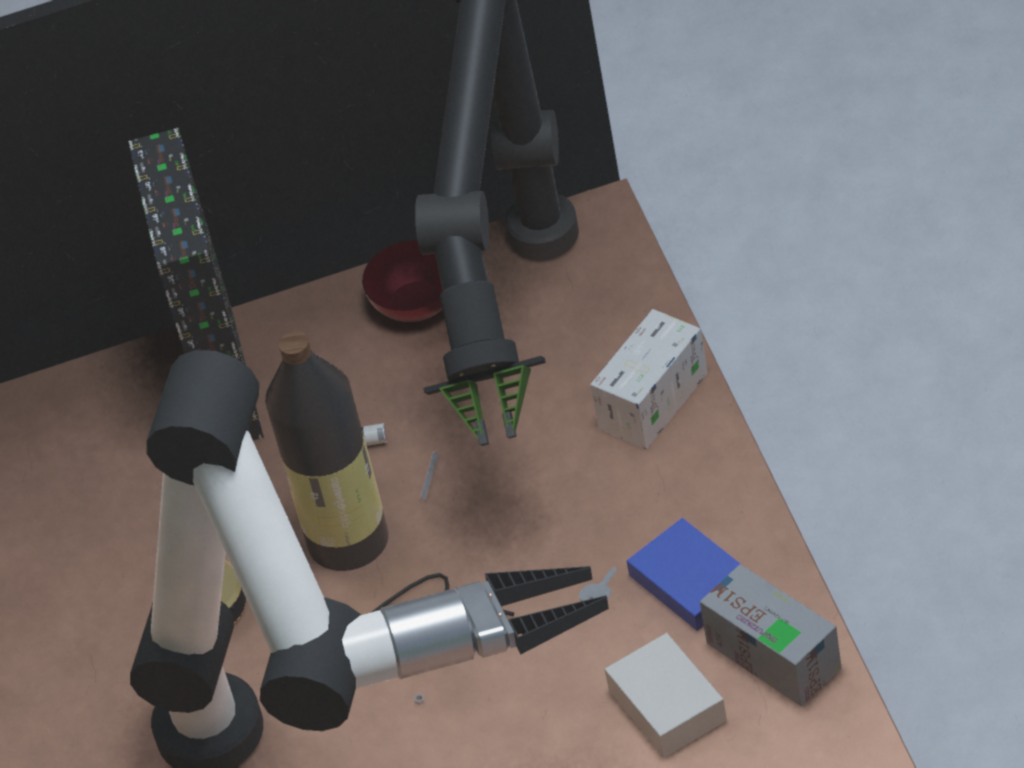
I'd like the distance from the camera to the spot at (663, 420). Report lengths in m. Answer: 3.98 m from the camera.
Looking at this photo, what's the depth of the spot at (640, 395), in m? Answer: I'd estimate 3.92 m.
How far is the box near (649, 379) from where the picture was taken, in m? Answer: That's 3.94 m.
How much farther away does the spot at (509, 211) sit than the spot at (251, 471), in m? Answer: Roughly 0.79 m farther from the camera.
